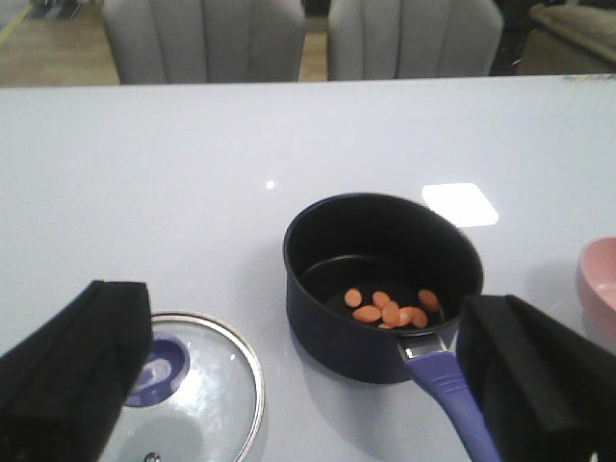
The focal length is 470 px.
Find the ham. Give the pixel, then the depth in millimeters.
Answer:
[391,310], 446 millimeters

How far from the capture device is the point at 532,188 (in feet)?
2.114

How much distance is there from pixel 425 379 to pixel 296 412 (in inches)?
4.65

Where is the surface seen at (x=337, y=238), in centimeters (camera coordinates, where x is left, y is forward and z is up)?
(-2.9, 48.5, -2.9)

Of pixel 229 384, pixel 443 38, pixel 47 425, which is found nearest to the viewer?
pixel 47 425

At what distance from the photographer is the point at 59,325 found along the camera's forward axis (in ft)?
0.277

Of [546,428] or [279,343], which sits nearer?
[546,428]

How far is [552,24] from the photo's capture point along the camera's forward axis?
5.239ft

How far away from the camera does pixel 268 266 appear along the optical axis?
0.494 meters

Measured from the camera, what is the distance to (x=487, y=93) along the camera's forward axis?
874mm

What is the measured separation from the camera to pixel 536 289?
0.486 m

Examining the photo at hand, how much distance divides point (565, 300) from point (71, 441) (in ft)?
1.652

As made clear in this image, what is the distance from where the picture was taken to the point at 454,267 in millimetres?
422

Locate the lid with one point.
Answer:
[182, 389]

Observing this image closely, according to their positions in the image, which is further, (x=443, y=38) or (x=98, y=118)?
(x=443, y=38)

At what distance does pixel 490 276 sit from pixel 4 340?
46.2 centimetres

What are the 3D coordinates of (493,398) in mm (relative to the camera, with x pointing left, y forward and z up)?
(-33, 85, -34)

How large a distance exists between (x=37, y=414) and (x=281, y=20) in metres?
1.198

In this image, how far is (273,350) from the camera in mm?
419
